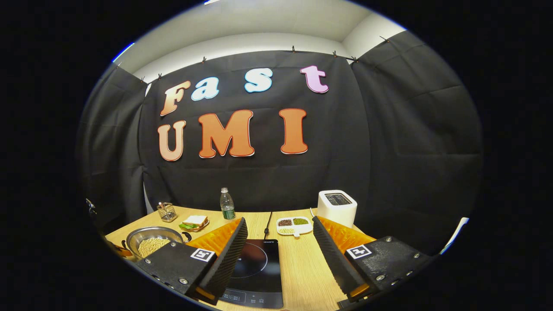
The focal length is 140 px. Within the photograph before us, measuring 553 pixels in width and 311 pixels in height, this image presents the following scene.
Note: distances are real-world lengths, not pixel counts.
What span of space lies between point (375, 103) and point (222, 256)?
1082 mm

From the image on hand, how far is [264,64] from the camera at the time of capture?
76.4 centimetres

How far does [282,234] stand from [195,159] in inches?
28.15

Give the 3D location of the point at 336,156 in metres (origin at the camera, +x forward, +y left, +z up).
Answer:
(0.802, -0.371, 0.015)

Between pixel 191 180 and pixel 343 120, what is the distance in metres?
1.10

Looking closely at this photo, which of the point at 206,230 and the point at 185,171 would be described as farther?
the point at 185,171

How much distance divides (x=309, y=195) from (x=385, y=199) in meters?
0.53

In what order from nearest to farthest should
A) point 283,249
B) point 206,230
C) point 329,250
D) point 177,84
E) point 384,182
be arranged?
1. point 329,250
2. point 283,249
3. point 206,230
4. point 384,182
5. point 177,84

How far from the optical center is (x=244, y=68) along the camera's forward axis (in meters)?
0.76

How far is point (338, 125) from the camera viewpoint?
79.2 cm

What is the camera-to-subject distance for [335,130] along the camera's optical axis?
2.609ft

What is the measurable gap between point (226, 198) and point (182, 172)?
49.6 centimetres

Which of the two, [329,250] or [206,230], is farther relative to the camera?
[206,230]

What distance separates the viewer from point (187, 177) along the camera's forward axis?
79.6 centimetres

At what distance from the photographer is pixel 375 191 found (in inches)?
28.71

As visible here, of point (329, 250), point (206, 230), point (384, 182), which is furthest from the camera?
point (384, 182)

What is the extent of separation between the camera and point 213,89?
766 mm

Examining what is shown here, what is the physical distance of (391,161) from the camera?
2.053 feet

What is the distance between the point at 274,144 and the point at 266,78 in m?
0.51

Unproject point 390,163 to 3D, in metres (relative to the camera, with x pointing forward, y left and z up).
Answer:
(0.631, -0.696, -0.036)

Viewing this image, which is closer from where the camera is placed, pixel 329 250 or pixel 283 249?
pixel 329 250

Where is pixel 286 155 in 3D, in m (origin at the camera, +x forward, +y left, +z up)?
(0.799, -0.057, 0.020)

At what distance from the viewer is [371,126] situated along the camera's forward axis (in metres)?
0.76
